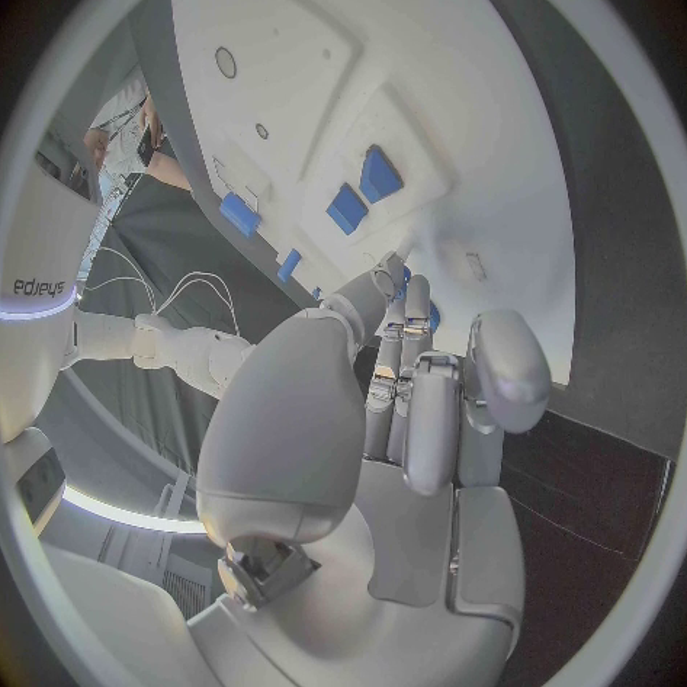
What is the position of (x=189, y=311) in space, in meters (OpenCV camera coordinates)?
(-0.949, -0.160, 1.002)

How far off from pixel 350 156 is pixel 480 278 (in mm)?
101

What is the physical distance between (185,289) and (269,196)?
120.3cm

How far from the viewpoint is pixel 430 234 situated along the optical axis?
11.2 cm

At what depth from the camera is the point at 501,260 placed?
0.088 metres

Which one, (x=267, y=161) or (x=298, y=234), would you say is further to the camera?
(x=298, y=234)

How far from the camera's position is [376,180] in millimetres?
83

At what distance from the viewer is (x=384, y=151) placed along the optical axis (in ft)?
0.266

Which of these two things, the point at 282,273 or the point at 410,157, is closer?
the point at 410,157

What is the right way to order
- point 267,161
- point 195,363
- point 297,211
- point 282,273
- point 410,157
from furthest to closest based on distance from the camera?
point 195,363, point 282,273, point 297,211, point 267,161, point 410,157

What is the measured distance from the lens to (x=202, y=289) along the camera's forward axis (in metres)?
1.034

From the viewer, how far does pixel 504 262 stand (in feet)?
0.286

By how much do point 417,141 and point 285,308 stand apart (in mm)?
1158

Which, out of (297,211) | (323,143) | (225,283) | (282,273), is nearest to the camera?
(323,143)

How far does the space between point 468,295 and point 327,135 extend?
0.425ft

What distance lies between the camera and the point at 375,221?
12.5cm

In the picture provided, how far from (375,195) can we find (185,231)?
146.6cm

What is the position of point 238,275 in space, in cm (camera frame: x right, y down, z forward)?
(-63.7, -33.3, 108.3)

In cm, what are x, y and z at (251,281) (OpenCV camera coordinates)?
(-55.4, -30.3, 110.3)

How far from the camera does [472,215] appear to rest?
0.082m

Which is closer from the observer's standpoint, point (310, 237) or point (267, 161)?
point (267, 161)

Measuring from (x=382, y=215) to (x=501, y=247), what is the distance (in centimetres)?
7.4

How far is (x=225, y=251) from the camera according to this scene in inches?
41.90
